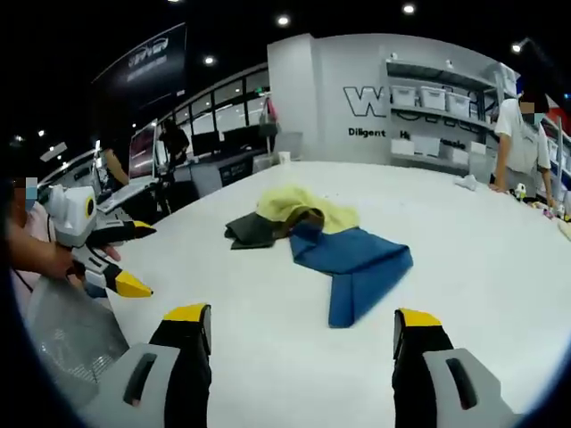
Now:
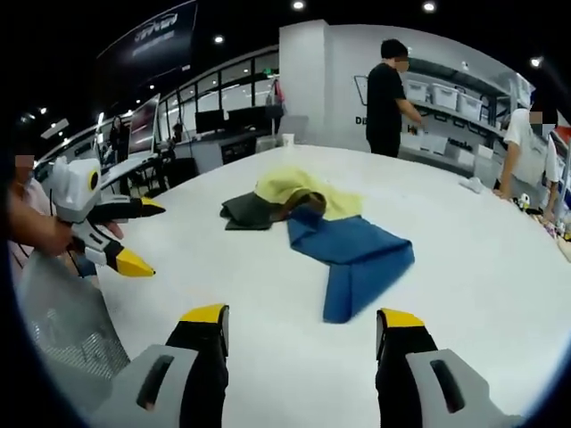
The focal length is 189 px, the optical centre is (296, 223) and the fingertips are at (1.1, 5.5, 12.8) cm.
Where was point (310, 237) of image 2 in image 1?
[311, 251]
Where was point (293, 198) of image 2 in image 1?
[293, 215]
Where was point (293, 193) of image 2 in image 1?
[292, 210]
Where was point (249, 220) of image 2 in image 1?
[253, 239]
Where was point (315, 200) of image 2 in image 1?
[314, 215]
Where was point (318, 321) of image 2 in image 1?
[324, 327]
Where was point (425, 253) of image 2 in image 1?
[423, 256]
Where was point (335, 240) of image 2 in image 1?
[335, 251]
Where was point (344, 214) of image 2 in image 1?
[343, 227]
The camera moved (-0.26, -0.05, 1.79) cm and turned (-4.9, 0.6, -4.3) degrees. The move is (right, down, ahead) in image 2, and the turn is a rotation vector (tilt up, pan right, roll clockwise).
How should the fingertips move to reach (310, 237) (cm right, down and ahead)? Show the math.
Same point in image 1: (311, 251)
Lens distortion: small
Without the rotation = (311, 251) rotated by (4.9, -0.6, 4.3) degrees = (307, 236)
Disparity in x = 307 - 310 = -3 px, too small to triangulate
Estimated depth ≈ 31.0 cm
Right of the camera = (x - centre x) · depth / focal length = (310 - 296) · 31.0 / 189 = 2.3 cm
Down from the camera = (y - centre y) · depth / focal length = (237 - 223) · 31.0 / 189 = 2.3 cm
From the fingertips = (right, down, depth) - fingertips = (2.3, 2.3, 31.0) - (1.1, 5.5, 12.8) = (1.2, -3.2, 18.2) cm
Between the fingers? no
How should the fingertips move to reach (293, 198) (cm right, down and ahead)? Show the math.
Same point in image 1: (293, 215)
Lens distortion: small
Without the rotation = (293, 215) rotated by (4.9, -0.6, 4.3) degrees = (292, 198)
Disparity in x = 292 - 293 = -1 px, too small to triangulate
Estimated depth ≈ 34.8 cm
Right of the camera = (x - centre x) · depth / focal length = (293 - 296) · 34.8 / 189 = -0.6 cm
Down from the camera = (y - centre y) · depth / focal length = (198 - 223) · 34.8 / 189 = -4.6 cm
From the fingertips = (right, down, depth) - fingertips = (-0.6, -4.6, 34.8) - (1.1, 5.5, 12.8) = (-1.7, -10.1, 22.0) cm
Between the fingers? no
